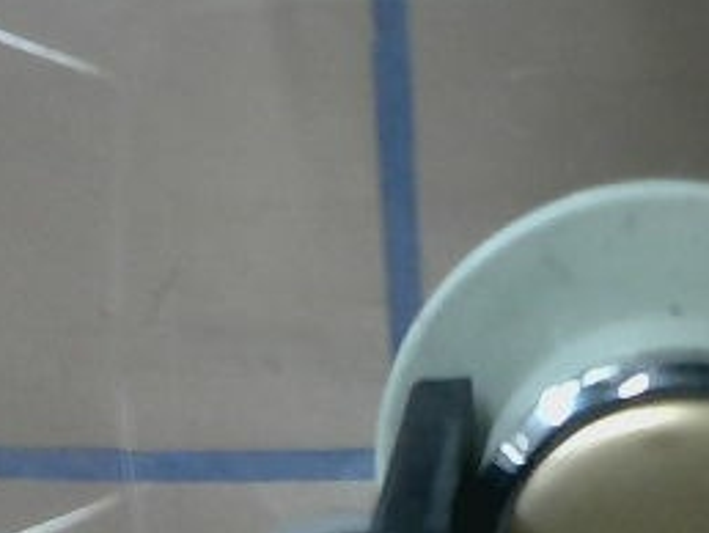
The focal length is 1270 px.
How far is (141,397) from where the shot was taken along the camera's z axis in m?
0.371

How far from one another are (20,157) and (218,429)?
0.091 m

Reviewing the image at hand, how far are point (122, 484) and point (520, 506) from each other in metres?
0.260

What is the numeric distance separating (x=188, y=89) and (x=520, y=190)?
0.305ft

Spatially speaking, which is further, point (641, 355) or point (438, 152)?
point (438, 152)

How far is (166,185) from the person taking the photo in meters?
0.356

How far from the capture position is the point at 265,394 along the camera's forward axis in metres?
0.367

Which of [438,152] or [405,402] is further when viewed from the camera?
[438,152]

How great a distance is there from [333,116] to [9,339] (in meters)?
0.109

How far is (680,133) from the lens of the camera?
0.333 meters

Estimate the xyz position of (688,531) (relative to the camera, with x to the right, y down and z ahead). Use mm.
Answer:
(34, 28, 131)

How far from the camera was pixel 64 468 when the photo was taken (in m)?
0.379

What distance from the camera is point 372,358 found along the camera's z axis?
360 mm

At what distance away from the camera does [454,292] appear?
0.157m

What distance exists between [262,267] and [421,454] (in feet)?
0.735

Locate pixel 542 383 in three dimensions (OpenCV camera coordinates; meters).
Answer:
(0.021, 0.013, 0.143)

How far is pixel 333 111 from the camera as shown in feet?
1.136

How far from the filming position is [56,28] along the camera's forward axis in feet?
1.146

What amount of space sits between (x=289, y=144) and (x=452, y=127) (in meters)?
0.044

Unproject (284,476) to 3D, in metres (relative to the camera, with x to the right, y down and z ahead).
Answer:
(-0.019, 0.058, 0.371)
